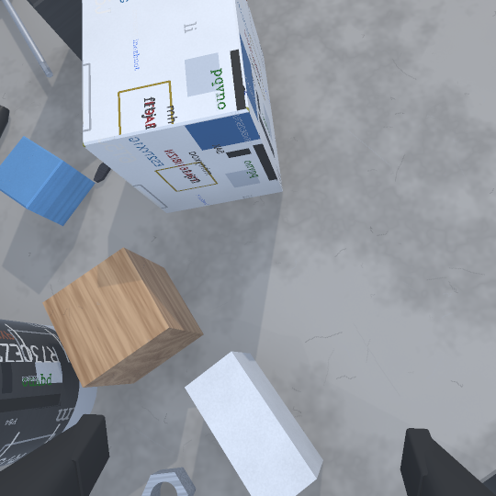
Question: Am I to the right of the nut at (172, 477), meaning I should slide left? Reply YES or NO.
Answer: YES

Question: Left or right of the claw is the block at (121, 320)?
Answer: left

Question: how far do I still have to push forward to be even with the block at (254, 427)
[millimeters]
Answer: 17 millimeters

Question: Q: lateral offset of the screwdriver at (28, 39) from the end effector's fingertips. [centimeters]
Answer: 15.3 centimeters left

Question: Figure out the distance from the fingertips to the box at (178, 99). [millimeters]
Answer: 126 millimeters

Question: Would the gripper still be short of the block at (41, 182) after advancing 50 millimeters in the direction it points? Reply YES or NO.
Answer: YES

